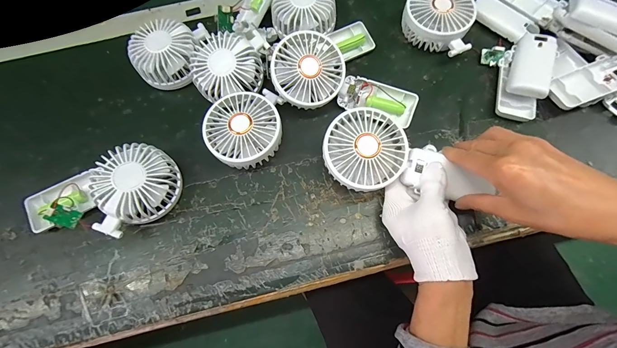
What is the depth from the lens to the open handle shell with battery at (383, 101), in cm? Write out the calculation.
Opposite edges: (340, 88), (414, 113)
Physical size parallel to the image plane ≈ 9.9 cm
Apparent size = √((414 − 340)² + (113 − 88)²) = 78 px
Focal length ≈ 290 px
Depth = focal length × physical size ÷ apparent size = 290 × 9.9 ÷ 78 = 36.8 cm
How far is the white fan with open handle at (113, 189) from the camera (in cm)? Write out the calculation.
Opposite edges: (34, 233), (168, 155)
Physical size parallel to the image plane ≈ 17.2 cm
Apparent size = √((168 − 34)² + (233 − 155)²) = 155 px
Depth = focal length × physical size ÷ apparent size = 290 × 17.2 ÷ 155 = 32.2 cm
